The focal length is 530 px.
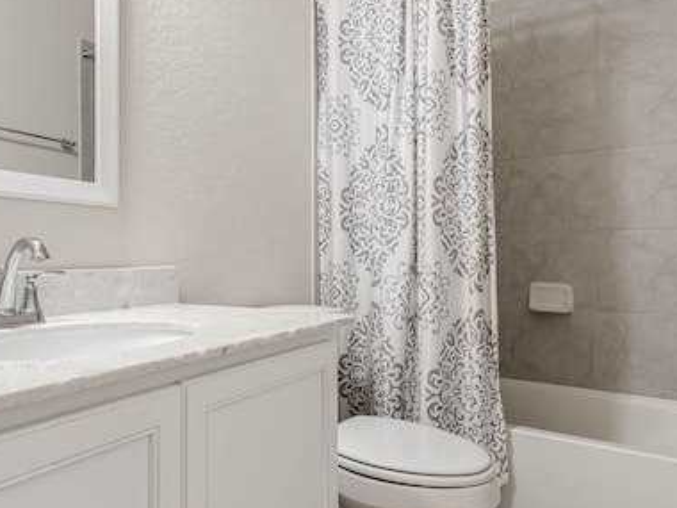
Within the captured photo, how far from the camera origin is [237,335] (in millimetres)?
781

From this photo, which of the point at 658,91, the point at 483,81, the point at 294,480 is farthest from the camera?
the point at 658,91

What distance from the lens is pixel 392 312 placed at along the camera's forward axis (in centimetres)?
169

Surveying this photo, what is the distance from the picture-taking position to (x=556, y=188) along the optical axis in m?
2.31

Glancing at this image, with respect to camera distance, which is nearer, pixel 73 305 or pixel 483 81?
pixel 73 305

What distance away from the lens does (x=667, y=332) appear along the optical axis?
6.96 ft

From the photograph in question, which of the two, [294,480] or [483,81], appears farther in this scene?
[483,81]

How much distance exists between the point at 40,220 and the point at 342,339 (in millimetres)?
1051

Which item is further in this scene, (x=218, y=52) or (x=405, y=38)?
(x=405, y=38)

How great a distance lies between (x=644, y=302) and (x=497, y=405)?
913mm

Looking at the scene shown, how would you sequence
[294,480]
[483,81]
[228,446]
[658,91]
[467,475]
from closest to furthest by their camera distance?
1. [228,446]
2. [294,480]
3. [467,475]
4. [483,81]
5. [658,91]

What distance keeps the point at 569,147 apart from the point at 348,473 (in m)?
1.67

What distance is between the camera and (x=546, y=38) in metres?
2.33

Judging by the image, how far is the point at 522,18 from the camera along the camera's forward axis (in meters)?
2.38

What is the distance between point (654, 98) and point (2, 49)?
2.20 meters

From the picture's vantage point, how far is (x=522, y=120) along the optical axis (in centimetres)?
238

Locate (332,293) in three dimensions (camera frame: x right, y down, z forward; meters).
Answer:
(-0.03, 0.14, 1.84)

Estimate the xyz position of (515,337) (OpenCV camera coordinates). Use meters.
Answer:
(0.77, 0.37, 2.40)

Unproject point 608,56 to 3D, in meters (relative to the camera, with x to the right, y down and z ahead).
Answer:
(1.07, -0.79, 2.21)

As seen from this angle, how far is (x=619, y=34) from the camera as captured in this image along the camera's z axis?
2196 millimetres

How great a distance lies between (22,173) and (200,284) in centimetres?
53

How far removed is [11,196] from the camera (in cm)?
96

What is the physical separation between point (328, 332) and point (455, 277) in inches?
30.0
